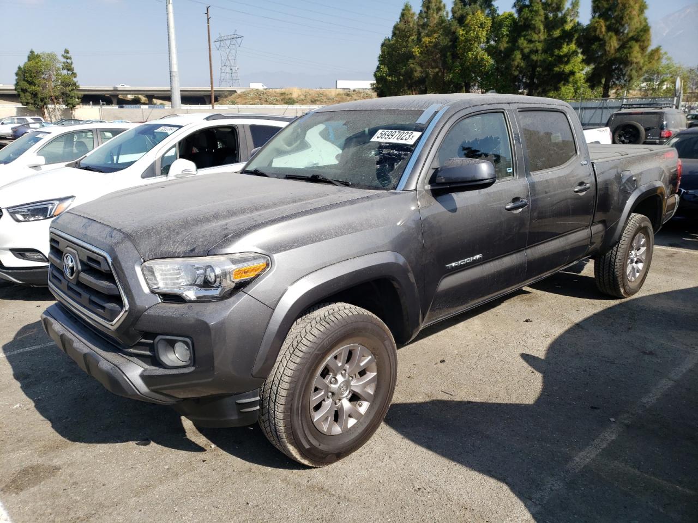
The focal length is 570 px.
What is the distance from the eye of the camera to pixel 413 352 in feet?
14.6

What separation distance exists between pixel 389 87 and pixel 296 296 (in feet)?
172

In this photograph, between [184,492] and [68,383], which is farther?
[68,383]

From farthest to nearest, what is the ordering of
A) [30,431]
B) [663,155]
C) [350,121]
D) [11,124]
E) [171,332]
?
[11,124] → [663,155] → [350,121] → [30,431] → [171,332]

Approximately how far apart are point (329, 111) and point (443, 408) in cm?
233

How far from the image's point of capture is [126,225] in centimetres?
287

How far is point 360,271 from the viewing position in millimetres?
2930

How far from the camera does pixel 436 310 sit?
3.57 meters

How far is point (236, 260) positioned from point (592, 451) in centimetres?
220

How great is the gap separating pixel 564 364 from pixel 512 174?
146 cm

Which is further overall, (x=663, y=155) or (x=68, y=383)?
(x=663, y=155)

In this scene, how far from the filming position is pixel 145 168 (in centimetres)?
601

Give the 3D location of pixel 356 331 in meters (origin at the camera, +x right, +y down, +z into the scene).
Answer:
(0.04, 0.36, 2.91)

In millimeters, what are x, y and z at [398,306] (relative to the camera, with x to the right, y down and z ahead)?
(283, 258, 3285)

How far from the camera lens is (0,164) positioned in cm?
910

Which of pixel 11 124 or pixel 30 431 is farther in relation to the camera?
pixel 11 124

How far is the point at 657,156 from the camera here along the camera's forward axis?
18.5 feet

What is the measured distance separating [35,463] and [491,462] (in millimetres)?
2426

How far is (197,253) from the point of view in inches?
102

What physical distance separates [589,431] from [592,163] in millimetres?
2428

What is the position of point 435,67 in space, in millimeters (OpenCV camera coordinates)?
(6999, -15742, 46344)

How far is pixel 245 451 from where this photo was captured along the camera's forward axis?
125 inches

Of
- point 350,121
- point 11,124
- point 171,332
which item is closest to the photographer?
point 171,332
